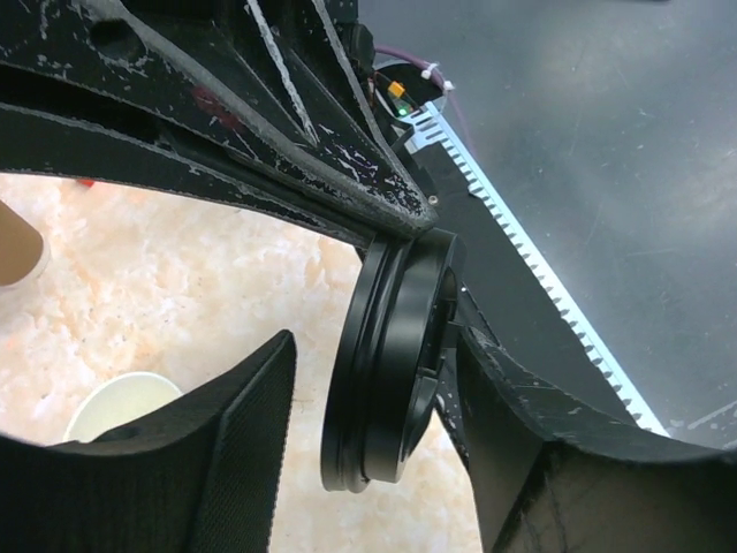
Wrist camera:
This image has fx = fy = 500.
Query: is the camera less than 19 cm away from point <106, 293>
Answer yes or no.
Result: no
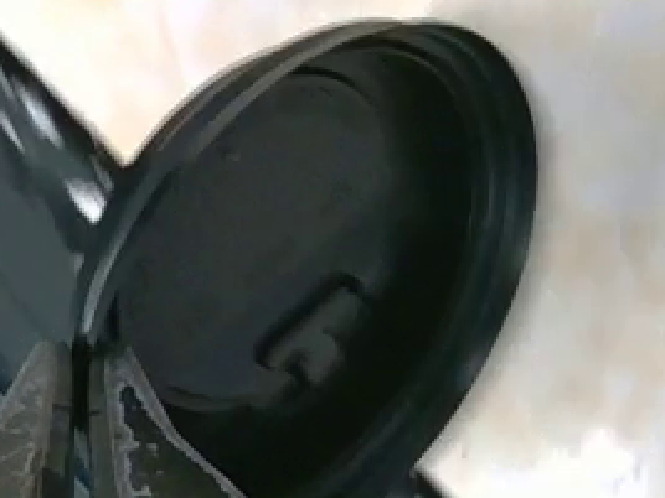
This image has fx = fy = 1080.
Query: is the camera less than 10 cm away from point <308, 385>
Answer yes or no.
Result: no
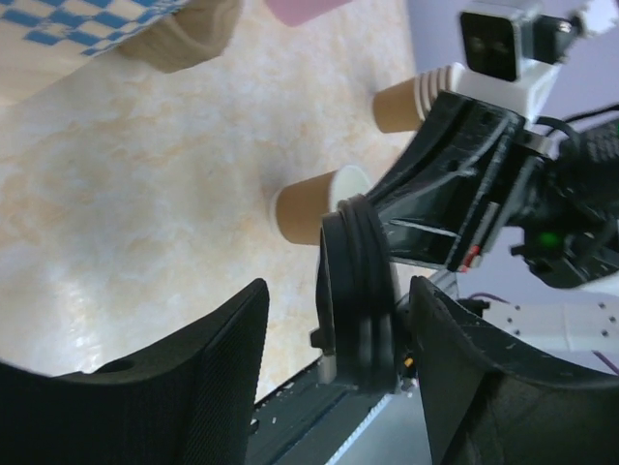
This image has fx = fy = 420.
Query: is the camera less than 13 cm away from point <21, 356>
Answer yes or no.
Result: no
